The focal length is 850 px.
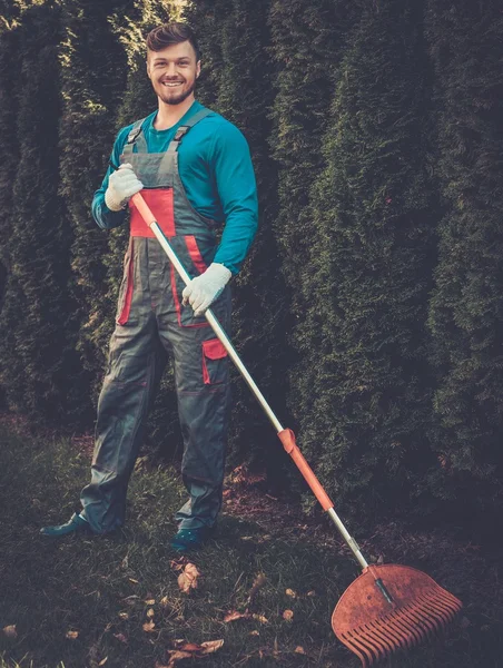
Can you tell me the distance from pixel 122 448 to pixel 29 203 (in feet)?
7.95

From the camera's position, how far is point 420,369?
398 cm

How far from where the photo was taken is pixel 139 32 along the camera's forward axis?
504 cm

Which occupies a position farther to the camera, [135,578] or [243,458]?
[243,458]

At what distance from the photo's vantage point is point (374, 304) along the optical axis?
3910mm

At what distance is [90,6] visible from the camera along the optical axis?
5.15 m

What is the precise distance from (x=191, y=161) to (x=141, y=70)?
1.50m

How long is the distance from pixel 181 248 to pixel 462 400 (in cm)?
139

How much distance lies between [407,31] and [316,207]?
0.88 meters

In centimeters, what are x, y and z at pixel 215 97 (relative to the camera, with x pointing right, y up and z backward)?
(-20, 128, -460)

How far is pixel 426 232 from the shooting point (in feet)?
12.6

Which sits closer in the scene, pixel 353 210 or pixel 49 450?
pixel 353 210

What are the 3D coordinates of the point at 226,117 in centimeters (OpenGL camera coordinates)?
(-13, 112, -440)

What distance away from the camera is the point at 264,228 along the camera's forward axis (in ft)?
14.3

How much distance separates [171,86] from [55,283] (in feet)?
7.67

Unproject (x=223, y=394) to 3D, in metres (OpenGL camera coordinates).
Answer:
(-0.13, -0.27, -3.78)

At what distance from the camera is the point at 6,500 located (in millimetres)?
4410

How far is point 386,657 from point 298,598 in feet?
1.72

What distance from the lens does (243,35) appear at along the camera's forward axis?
14.2 feet

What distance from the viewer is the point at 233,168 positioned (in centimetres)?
360

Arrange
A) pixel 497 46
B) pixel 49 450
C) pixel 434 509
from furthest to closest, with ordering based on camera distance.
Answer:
pixel 49 450 > pixel 434 509 > pixel 497 46

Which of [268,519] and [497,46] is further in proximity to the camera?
[268,519]

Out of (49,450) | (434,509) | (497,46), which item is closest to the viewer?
(497,46)
